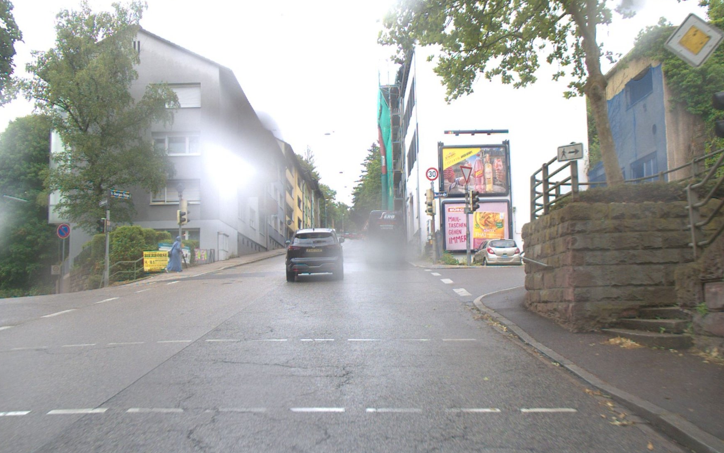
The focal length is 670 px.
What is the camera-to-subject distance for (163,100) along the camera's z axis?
3679 cm

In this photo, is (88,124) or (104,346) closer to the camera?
(104,346)

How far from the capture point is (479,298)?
14.9 meters

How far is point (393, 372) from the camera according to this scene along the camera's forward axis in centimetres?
753

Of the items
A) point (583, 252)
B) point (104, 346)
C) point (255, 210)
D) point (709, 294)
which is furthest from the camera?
point (255, 210)

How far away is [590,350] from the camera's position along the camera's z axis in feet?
27.8

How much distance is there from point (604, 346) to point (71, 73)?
35.6 meters

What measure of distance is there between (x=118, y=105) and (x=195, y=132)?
5.39 metres

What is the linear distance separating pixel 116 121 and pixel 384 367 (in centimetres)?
3211

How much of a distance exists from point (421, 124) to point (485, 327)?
28816 millimetres

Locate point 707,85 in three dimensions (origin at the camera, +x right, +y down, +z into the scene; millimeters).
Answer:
(14393, -5569, 28042)

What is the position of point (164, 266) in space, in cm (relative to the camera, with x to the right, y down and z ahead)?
(-897, 172, 3031)

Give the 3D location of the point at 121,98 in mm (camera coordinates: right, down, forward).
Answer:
(-13305, -6737, 36799)

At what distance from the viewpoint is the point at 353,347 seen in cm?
906

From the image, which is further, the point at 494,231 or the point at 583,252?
the point at 494,231

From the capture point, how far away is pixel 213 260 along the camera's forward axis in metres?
39.3

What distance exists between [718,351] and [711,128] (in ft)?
77.7

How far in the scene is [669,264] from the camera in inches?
399

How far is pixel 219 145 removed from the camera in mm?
40107

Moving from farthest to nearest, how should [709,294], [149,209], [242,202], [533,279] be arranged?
[242,202] > [149,209] > [533,279] > [709,294]

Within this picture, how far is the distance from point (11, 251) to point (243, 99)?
2579 cm

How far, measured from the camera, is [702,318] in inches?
311

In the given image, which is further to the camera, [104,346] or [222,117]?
[222,117]
